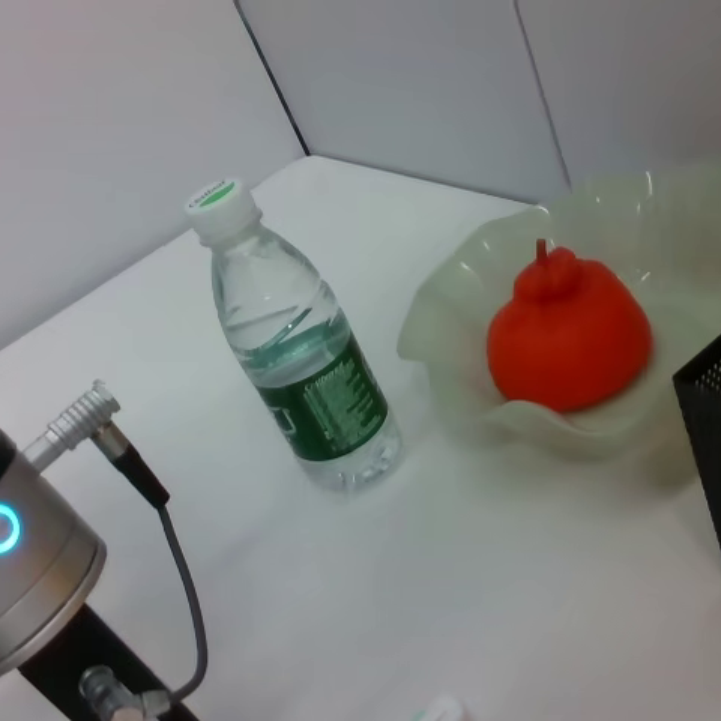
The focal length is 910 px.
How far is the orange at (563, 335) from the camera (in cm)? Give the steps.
Real span ≈ 7.6 cm
Edge pixels: (507, 304), (638, 378)
Span in pixels = √((638 - 507)² + (378 - 304)²) = 150 px
Depth = focal length × real span / span in pixels = 910 × 7.6 / 150 = 46.1 cm
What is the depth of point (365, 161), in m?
0.863
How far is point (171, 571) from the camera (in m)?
0.502
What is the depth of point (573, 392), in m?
0.459
